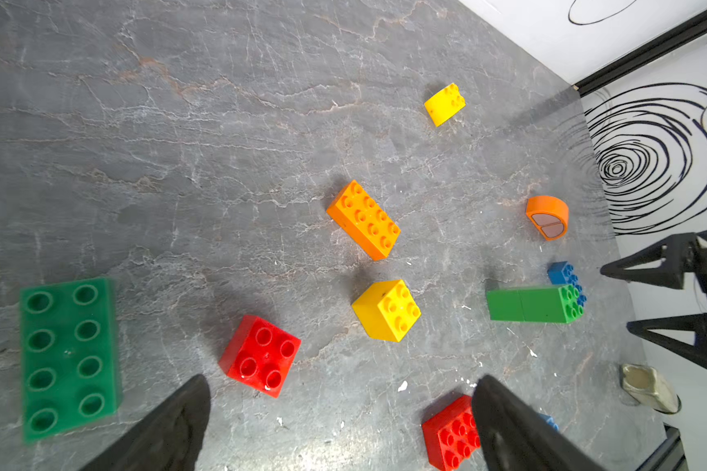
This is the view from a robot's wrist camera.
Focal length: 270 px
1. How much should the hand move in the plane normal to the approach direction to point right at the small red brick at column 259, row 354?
Move the gripper 4.6 centimetres to the left and 3.8 centimetres down.
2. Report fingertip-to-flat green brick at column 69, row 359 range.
The gap is 13.2 centimetres.
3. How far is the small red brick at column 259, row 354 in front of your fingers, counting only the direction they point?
The small red brick at column 259, row 354 is 4.4 centimetres ahead.
